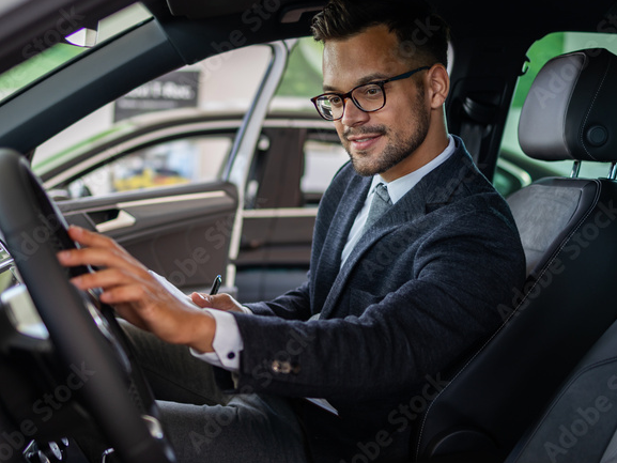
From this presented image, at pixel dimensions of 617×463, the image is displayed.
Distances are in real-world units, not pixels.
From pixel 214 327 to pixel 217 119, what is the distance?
10.7ft

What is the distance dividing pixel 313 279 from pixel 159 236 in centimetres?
102

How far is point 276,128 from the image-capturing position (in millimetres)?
4528

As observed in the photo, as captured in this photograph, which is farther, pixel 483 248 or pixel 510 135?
pixel 510 135

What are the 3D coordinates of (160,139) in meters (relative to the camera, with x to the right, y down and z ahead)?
(-0.70, -0.43, 3.97)

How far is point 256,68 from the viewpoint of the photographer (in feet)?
13.1

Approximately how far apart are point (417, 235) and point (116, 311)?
2.28 feet

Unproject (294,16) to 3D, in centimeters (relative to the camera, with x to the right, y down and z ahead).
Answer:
(-4, -55, 216)

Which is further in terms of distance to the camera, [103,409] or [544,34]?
[544,34]

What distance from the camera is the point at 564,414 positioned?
4.49ft

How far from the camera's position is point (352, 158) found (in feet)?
5.93

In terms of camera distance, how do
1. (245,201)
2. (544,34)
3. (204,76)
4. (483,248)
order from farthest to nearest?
(204,76) > (245,201) > (544,34) > (483,248)

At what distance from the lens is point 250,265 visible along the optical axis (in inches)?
158

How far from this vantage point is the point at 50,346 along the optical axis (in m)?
0.89

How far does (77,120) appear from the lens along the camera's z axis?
198 cm

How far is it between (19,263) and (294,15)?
147 centimetres

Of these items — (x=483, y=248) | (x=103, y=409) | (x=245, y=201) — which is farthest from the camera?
(x=245, y=201)

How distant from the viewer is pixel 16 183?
867mm

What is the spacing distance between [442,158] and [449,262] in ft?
1.07

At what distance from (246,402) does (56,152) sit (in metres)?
1.29

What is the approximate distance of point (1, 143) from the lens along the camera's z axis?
183 cm

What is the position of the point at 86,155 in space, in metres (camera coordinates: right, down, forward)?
(-0.83, -0.28, 3.14)

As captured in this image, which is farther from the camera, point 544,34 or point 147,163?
point 147,163
